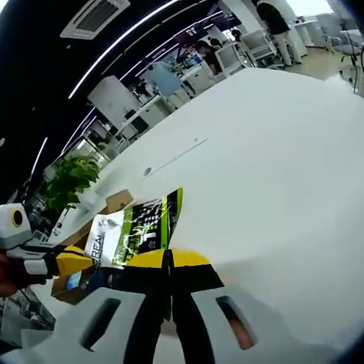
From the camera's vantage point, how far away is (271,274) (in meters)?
0.148

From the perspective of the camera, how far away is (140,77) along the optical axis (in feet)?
16.064

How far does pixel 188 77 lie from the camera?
2411 millimetres

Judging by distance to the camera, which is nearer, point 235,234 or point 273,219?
point 273,219

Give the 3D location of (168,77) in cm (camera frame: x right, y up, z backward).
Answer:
(-17.9, 170.0, -218.3)

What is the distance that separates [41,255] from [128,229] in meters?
0.128

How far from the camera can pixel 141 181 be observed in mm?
559

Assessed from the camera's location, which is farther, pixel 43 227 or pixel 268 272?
pixel 43 227

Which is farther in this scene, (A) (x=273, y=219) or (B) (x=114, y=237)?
(A) (x=273, y=219)

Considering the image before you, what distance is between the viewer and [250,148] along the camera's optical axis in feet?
1.043

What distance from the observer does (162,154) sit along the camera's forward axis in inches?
23.65

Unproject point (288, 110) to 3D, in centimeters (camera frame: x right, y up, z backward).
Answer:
(27.1, 17.6, -30.8)

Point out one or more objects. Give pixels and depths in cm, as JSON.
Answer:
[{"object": "pouch", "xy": [133, 231], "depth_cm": 16.6}, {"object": "potted plant", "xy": [72, 178], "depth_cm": 64.9}]

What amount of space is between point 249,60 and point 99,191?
116.75 inches

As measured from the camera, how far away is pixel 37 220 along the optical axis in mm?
3620

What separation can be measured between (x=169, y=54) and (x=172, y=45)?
37.0cm

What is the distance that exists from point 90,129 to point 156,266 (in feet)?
21.010

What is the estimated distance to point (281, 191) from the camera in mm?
213
